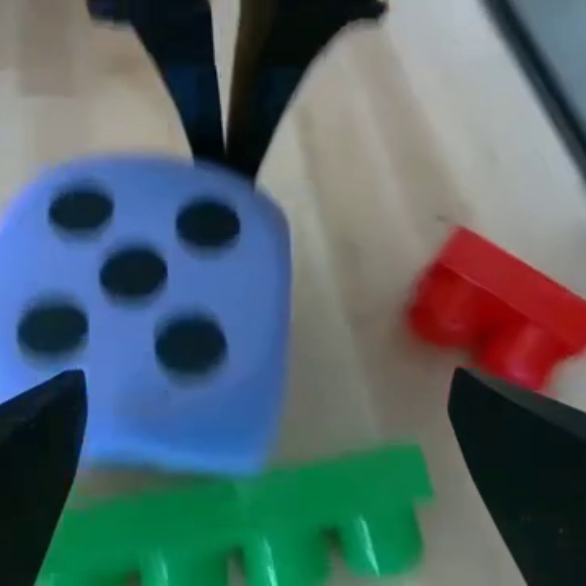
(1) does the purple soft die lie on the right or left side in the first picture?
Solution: Left
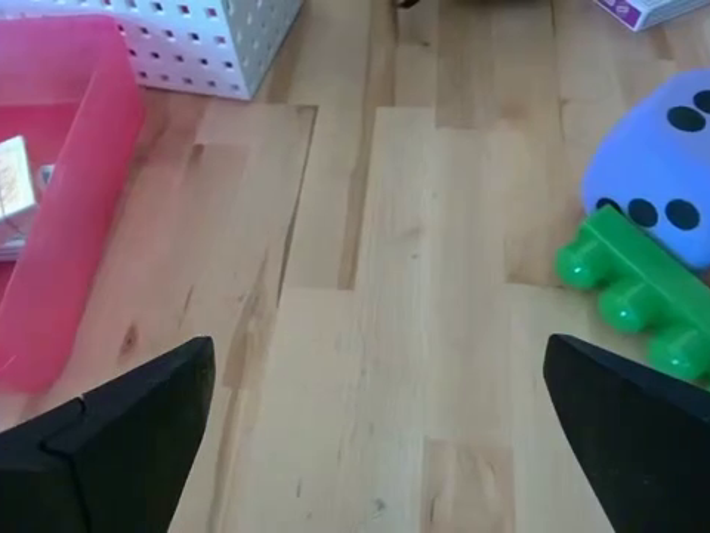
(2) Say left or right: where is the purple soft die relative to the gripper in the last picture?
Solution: Right
